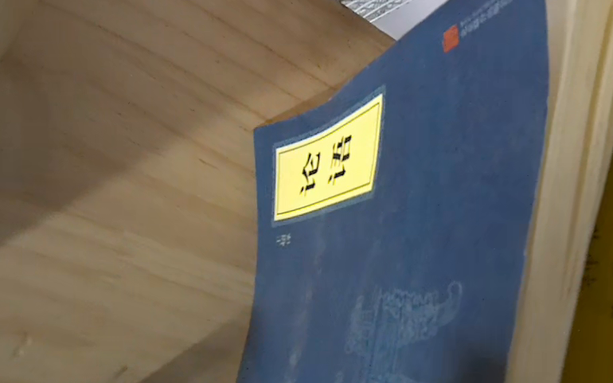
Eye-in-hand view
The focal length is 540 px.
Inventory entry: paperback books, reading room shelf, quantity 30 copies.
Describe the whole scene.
A dark blue book with a yellow label bearing Chinese characters is seen at an angle, so its text appears sideways. Pale wood with visible grain lies to its left, with a shadow across part of it. A bit of a silvery-grey object shows at the top, and a strip of dark yellow shows at the right edge.

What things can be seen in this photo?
A book with a cover label, a wooden surface, part of a silvery-grey object at the top, and a dark yellowish area at the right edge.

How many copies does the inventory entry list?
30 copies

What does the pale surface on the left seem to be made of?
Wood

How far does the camera sit from the spot at pixel (x=447, y=286)?
That's 9.5 centimeters.

